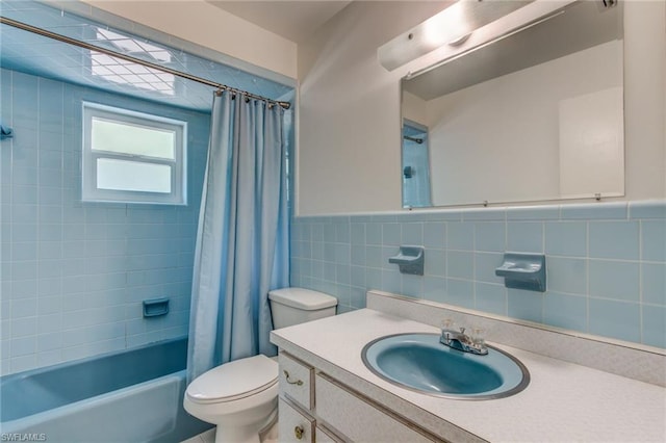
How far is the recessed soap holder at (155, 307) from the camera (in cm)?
217.2
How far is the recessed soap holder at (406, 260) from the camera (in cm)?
123.0
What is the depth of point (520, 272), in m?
0.918
